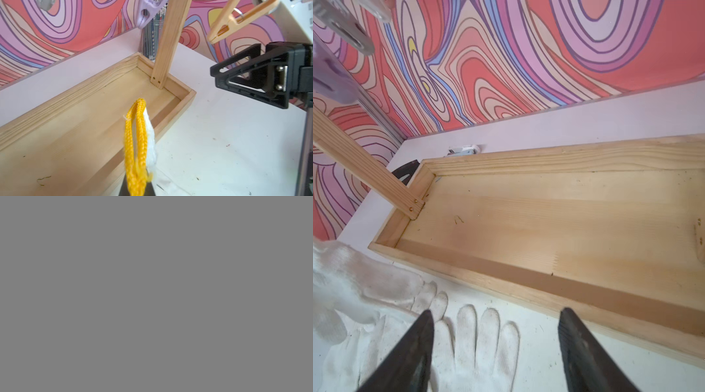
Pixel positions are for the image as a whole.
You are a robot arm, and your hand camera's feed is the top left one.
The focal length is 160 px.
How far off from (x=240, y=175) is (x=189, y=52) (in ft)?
1.469

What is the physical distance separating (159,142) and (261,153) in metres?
0.259

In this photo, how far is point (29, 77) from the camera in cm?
46.4

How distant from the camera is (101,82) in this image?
461 mm

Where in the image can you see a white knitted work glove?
(151, 148)

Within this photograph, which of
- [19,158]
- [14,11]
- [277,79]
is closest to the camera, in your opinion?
[277,79]

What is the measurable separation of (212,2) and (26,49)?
2.189 ft

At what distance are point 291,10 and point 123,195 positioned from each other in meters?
0.265

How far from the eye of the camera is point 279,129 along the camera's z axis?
0.516m

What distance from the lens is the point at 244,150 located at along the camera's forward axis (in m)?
0.446

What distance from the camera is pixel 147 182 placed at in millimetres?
85

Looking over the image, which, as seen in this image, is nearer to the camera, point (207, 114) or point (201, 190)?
point (201, 190)

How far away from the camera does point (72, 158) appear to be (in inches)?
13.22

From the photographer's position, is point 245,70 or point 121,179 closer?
point 245,70

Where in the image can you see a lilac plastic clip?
[150, 4]

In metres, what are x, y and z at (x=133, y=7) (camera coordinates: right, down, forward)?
(-0.110, -0.391, 0.703)

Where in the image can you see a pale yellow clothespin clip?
(234, 18)

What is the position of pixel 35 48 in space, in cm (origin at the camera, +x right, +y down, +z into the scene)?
(-38.9, -14.9, 45.3)

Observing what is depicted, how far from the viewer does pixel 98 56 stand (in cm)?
56.9

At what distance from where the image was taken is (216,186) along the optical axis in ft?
1.233
